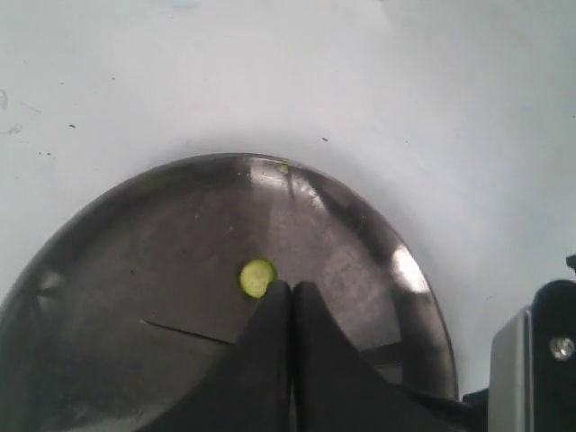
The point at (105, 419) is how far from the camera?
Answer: 0.214 m
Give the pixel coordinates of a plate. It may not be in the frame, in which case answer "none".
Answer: (180, 216)
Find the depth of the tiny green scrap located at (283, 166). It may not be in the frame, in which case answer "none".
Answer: 0.295 m
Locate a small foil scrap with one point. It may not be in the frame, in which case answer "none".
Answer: none
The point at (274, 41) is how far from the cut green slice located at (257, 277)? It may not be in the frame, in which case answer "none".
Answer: 0.187 m
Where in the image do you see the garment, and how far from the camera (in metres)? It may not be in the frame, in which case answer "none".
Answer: none
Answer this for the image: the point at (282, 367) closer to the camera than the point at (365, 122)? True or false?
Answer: true
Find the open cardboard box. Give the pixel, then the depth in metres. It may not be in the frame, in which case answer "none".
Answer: none
